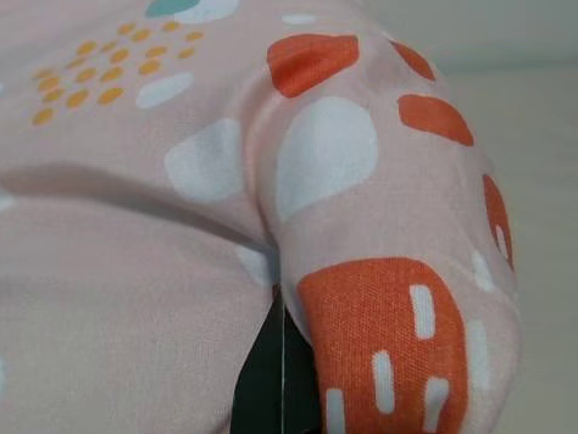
- Compute the depth of pixel (524,17) in camera coordinates.
- about 85.8 cm
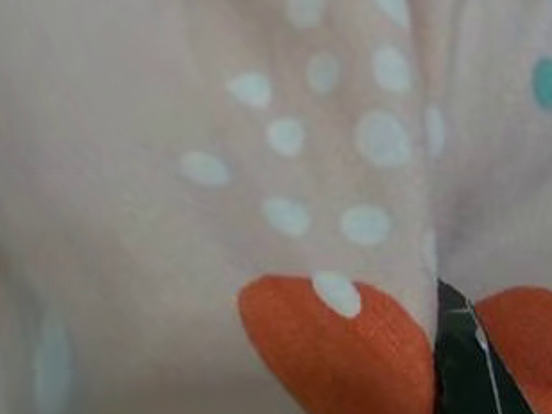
- Compute the depth of pixel (309,325) in camera coordinates.
- about 7.4 cm
